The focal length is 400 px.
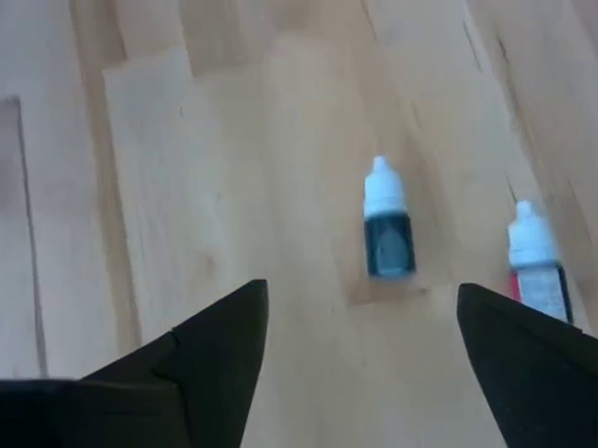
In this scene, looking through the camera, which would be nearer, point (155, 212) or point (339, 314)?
point (339, 314)

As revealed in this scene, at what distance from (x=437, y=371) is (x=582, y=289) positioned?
0.217 feet

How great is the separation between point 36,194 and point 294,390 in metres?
0.15

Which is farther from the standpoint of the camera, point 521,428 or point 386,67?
point 386,67

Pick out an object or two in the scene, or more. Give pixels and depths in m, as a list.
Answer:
- red-labelled vial (535, 269): 0.141 m
- teal-filled vial (389, 233): 0.151 m

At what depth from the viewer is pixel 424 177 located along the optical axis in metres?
0.17

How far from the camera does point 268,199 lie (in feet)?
0.59

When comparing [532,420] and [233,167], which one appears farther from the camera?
[233,167]

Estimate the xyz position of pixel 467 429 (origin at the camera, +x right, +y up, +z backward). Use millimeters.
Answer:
(65, -79, -149)

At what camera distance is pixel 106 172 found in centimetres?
19.5

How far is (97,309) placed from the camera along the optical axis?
182 millimetres

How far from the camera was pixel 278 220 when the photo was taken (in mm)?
177

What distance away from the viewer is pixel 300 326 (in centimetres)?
16.6

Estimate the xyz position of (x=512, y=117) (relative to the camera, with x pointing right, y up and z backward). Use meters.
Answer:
(0.093, 0.046, -0.169)

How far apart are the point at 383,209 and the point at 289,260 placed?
46 millimetres

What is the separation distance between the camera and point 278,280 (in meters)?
0.17

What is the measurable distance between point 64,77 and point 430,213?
190 mm

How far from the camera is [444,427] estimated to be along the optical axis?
0.493ft
